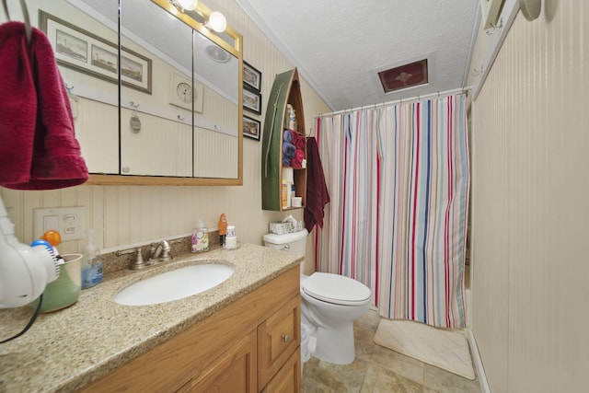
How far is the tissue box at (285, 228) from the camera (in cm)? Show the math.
Opposite edges: (268, 229), (302, 227)
Real size ≈ 25.0 cm
Size in pixels = √((302 - 268)² + (229 - 227)²) = 34 px
Focal length ≈ 210 px
Distance from the camera = focal length · real size / size in pixels = 210 · 25.0 / 34 = 154.4 cm
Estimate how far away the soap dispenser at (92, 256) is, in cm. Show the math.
Opposite edges: (91, 230), (91, 287)
Real size ≈ 18.3 cm
Size in pixels = 287 - 230 = 57 px
Distance from the camera = focal length · real size / size in pixels = 210 · 18.3 / 57 = 67.4 cm
